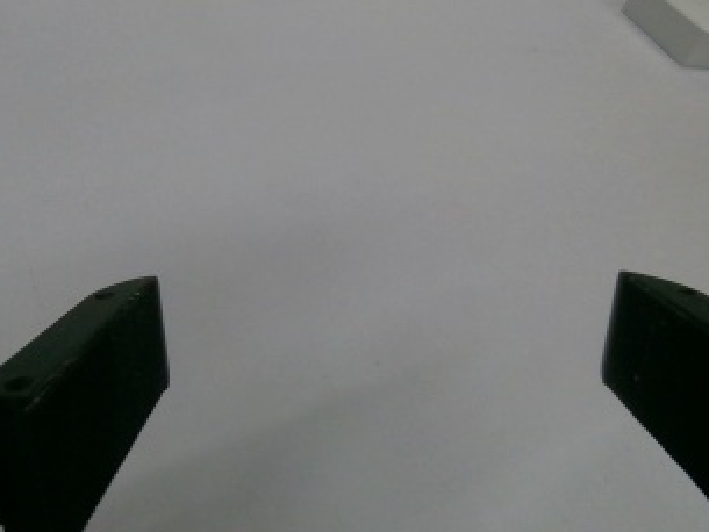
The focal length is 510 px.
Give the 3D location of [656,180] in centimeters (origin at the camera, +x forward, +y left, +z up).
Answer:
(25.2, -14.7, 4.2)

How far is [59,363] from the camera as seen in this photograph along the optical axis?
64 millimetres

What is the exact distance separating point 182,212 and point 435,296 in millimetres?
98

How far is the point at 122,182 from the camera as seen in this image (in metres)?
0.191

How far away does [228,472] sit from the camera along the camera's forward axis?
0.130 m

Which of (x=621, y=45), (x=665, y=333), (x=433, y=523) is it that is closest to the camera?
(x=665, y=333)

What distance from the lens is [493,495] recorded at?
0.138 metres

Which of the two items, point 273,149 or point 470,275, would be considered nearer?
point 470,275

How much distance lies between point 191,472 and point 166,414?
0.059 feet

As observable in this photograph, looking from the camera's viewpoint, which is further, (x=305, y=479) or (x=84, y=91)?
(x=84, y=91)

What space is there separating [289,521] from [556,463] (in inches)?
3.08

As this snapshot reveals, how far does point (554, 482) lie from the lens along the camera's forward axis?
144 millimetres

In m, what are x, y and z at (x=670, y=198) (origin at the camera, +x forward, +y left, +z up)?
(0.244, -0.149, 0.032)

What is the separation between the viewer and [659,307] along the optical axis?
8.4 cm

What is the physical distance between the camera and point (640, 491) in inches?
5.77

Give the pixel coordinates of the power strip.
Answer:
(698,24)

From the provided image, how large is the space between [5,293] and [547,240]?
0.197m

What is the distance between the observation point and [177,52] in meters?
0.257
